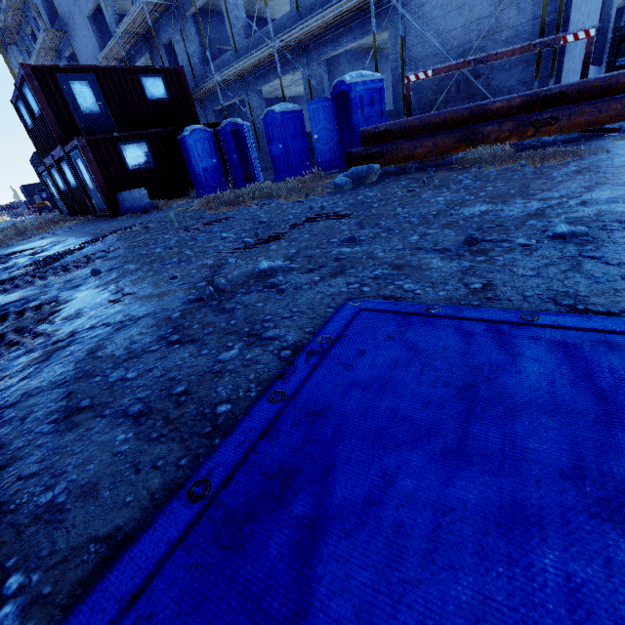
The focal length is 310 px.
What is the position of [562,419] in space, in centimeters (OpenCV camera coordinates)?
(71, 30, 88)

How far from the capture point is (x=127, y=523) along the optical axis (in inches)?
34.5

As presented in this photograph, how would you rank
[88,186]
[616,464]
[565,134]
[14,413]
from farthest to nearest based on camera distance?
[88,186], [565,134], [14,413], [616,464]

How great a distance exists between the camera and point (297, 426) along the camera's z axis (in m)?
1.04

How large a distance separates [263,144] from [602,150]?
14534mm

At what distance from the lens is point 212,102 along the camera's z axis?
1689cm

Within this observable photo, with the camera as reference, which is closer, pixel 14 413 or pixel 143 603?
pixel 143 603

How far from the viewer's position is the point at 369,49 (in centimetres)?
1384

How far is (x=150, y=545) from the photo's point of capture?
79cm

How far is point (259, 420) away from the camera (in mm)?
1098

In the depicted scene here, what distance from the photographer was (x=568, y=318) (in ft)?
4.17

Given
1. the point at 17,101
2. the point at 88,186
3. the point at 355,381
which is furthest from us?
the point at 17,101

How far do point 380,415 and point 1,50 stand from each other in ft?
163

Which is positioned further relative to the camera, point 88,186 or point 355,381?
point 88,186

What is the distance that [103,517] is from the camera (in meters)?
0.91

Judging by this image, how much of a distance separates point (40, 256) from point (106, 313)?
20.2 feet

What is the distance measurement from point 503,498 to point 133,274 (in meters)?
3.72

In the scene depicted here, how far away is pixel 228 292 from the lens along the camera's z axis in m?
2.35

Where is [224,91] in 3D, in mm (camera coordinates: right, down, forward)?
(-4410, -11037, 15594)

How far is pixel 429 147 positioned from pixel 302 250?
215 inches

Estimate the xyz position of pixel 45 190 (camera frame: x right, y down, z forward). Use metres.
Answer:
(-28.31, -12.89, 33.12)

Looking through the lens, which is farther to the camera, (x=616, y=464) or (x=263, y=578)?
(x=616, y=464)

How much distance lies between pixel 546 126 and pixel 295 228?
591 centimetres
